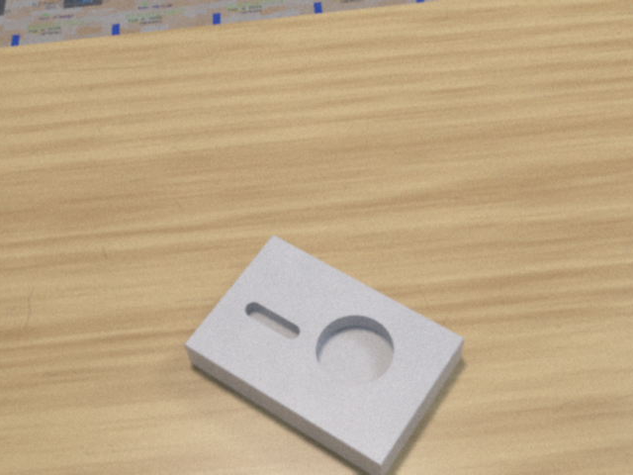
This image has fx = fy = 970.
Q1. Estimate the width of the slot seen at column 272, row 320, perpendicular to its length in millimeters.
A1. About 8 mm

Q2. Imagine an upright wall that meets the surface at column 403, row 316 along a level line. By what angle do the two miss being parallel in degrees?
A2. About 90 degrees

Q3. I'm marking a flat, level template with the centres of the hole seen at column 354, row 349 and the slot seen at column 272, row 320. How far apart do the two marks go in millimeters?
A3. About 44 mm

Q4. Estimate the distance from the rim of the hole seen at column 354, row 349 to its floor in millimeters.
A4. About 11 mm

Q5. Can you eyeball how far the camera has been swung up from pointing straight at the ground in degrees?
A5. About 34 degrees

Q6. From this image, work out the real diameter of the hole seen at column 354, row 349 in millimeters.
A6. About 38 mm

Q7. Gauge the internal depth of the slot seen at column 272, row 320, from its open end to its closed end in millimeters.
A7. About 8 mm

